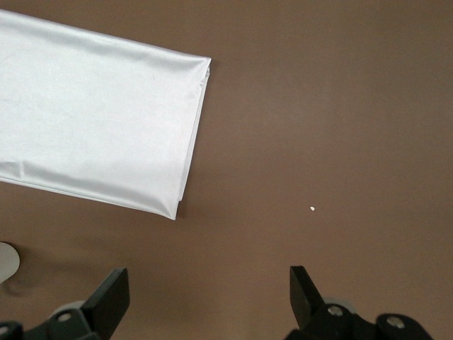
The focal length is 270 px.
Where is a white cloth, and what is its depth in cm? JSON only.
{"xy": [100, 109], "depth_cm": 57.9}
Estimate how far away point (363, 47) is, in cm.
56.9
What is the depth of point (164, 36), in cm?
56.6
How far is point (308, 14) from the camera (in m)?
0.56
